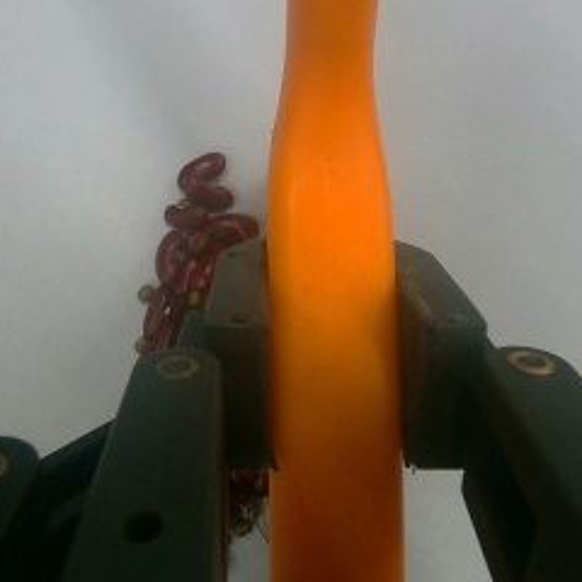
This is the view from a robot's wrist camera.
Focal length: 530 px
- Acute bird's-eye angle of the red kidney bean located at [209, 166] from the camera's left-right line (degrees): 28
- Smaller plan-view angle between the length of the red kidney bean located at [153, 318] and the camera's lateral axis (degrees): 65
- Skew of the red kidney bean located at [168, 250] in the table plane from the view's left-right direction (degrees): 83
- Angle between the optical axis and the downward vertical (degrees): 9
